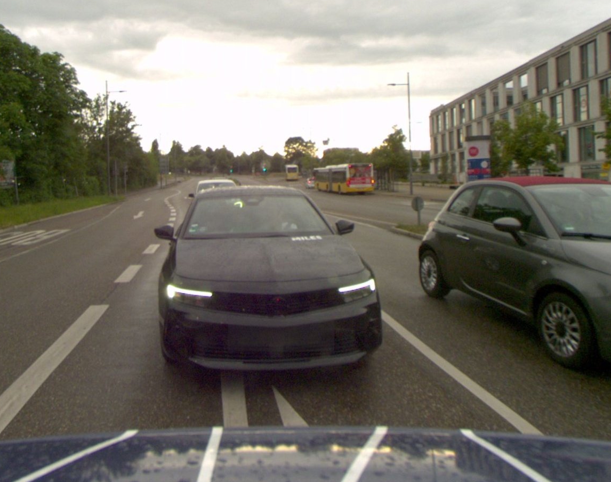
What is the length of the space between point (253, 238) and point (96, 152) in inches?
2125

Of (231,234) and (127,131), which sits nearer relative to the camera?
(231,234)

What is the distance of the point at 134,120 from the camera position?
60470mm

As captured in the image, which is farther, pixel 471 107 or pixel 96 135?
pixel 471 107

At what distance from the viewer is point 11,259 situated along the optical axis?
10.6 meters

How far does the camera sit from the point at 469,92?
80294 mm

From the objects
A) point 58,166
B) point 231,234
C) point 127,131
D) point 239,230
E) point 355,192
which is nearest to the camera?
point 231,234

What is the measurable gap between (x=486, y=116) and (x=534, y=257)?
75.7 m

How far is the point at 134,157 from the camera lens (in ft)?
203

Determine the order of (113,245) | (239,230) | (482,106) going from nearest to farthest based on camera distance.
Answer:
1. (239,230)
2. (113,245)
3. (482,106)

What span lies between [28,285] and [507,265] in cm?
708

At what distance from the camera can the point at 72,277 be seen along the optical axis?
27.4 ft

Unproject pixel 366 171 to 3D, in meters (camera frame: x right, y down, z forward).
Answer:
(5.14, -6.88, 47.41)

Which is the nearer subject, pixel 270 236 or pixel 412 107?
pixel 270 236

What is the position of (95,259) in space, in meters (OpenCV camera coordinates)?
(-4.81, 0.40, 10.41)

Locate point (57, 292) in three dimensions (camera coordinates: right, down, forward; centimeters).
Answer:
(-395, 81, 720)

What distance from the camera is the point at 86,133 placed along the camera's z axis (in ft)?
166

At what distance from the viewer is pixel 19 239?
14.3 meters

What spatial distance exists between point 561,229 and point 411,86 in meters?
38.6

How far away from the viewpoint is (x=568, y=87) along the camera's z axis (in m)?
53.7

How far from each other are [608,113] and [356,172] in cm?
2747

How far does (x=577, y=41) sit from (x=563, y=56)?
320cm

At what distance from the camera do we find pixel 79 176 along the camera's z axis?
41.9m
